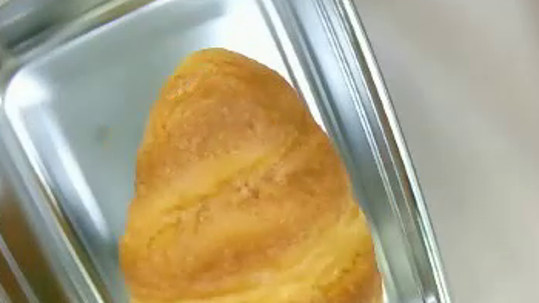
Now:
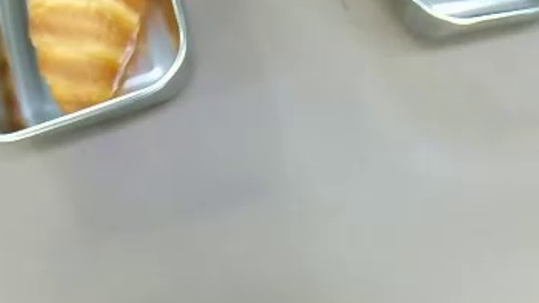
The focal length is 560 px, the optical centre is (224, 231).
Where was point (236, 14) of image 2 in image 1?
[450, 222]
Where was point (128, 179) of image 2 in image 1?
out of view
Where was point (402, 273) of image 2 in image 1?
out of view
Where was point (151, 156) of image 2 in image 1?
out of view
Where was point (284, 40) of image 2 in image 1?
[506, 250]
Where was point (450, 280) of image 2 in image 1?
out of view
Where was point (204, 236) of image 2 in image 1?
out of view
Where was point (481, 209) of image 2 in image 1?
out of view
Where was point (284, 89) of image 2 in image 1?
out of view
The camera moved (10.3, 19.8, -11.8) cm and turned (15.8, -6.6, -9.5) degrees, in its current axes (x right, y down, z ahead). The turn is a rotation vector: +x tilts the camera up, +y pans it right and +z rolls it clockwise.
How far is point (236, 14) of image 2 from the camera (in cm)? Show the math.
Match in image 1: (450, 222)
Lens distortion: too large to triangulate
Depth ≈ 31.2 cm
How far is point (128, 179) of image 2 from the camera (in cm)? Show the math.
Match in image 1: out of view, so can't triangulate
Depth ≈ 32.3 cm
